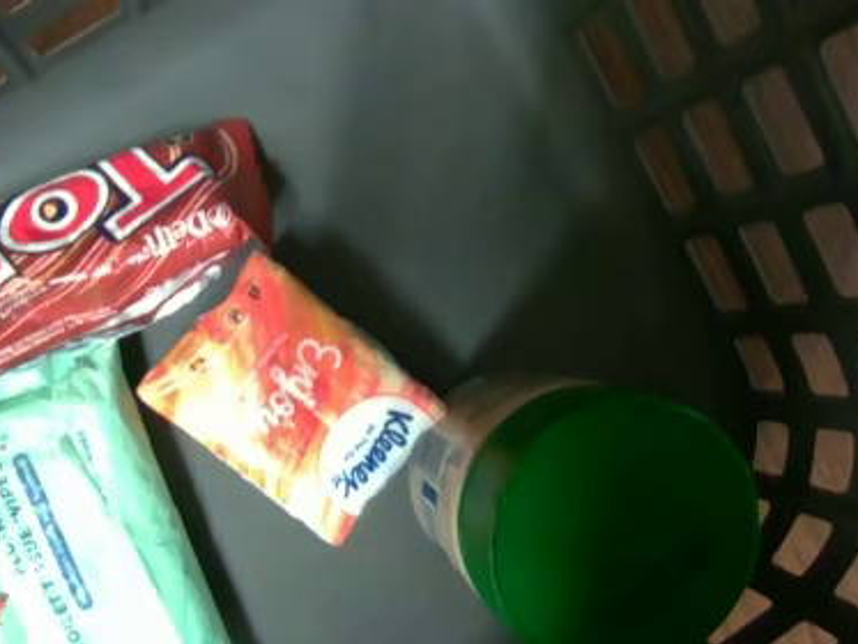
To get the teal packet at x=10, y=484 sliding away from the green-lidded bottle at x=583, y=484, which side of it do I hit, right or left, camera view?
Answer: Right
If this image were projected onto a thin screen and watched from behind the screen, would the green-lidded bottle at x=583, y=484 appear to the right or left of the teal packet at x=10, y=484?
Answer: Left
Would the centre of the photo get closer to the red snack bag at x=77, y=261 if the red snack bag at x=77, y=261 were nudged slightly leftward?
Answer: No
